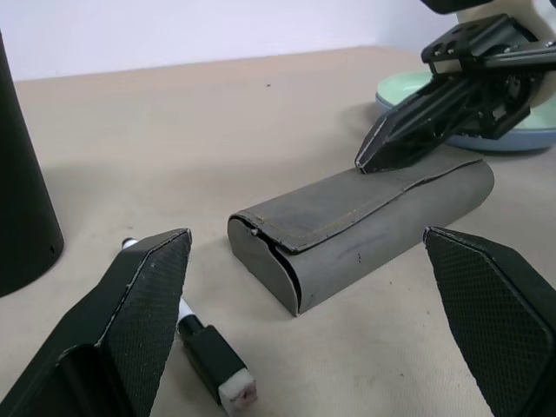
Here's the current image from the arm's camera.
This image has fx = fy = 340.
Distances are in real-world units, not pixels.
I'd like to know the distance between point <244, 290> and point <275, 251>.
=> 33 mm
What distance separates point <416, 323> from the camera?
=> 148 mm
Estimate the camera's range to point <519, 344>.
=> 63 mm
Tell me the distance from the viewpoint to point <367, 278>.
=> 171 mm
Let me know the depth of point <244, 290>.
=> 169 mm
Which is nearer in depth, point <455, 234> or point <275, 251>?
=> Point <455, 234>
